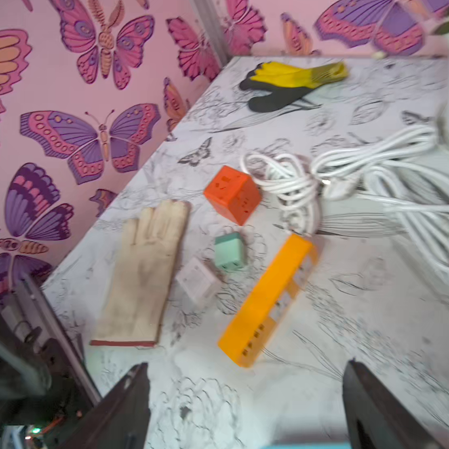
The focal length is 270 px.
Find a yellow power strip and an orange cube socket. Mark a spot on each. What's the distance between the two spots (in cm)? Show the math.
Yellow power strip: pixel (268, 299), depth ≈ 31.7 cm
Orange cube socket: pixel (233, 193), depth ≈ 41.0 cm
Offset in the image plane ≈ 13.3 cm
Depth offset = 41.0 - 31.7 = 9.3 cm
Total distance = √(offset in the image plane² + depth offset²) = √(13.3² + 9.3²) = 16.2 cm
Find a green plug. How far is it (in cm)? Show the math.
Location: (230, 250)
Edge pixels: (214, 253), (246, 251)
Span in the image = √((246 - 214)² + (253 - 251)²) = 32 px
True span ≈ 4.9 cm
Depth = focal length × true span / span in the image = 270 × 4.9 / 32 = 41.3 cm
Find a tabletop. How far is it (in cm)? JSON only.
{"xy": [390, 365], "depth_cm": 28.3}
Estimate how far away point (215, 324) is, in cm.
38.2
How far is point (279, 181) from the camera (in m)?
0.42
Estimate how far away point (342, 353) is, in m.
0.30
